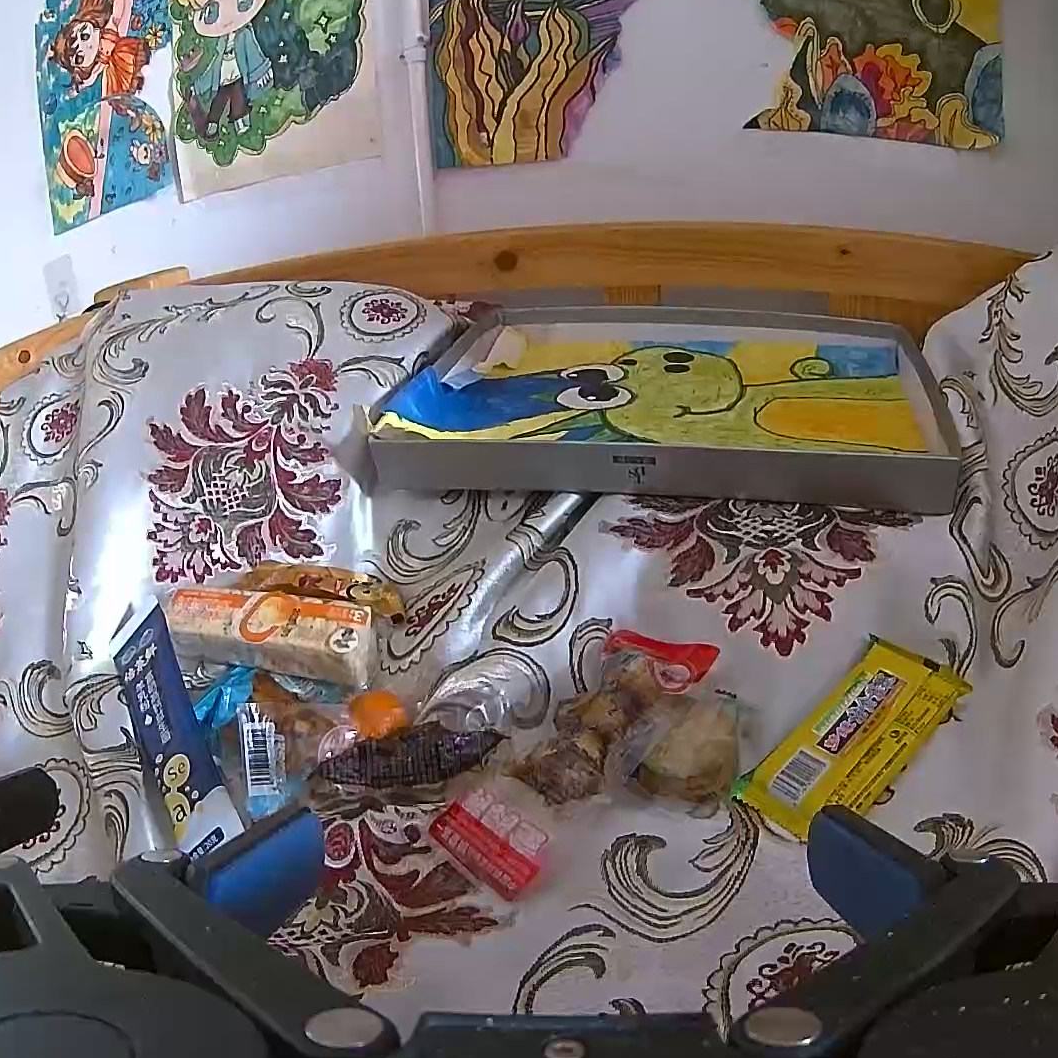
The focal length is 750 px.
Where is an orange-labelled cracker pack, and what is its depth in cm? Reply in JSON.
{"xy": [277, 631], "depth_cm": 36.7}
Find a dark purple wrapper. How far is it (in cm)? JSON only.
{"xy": [407, 756], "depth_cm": 33.4}
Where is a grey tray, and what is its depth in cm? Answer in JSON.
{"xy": [657, 469], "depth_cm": 40.7}
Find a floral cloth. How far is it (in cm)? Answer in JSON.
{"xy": [757, 904], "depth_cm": 26.4}
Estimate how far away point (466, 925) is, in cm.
27.5
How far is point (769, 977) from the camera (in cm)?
23.9
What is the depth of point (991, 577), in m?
0.351
